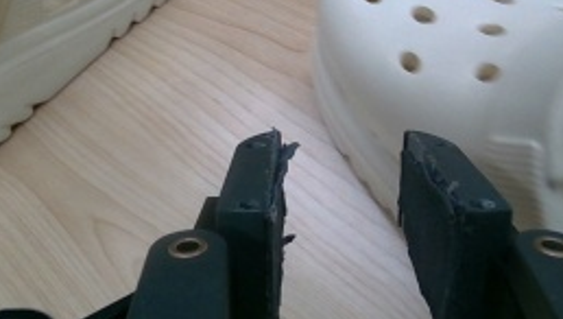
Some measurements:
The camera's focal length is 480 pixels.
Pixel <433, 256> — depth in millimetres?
83 millimetres
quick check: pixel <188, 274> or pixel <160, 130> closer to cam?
pixel <188, 274>
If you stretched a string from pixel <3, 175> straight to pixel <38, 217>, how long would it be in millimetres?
38 millimetres
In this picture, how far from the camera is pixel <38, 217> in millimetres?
231 millimetres
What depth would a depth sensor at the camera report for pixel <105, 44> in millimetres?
279 millimetres
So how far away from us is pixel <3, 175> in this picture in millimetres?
249 millimetres
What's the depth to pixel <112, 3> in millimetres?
270 millimetres
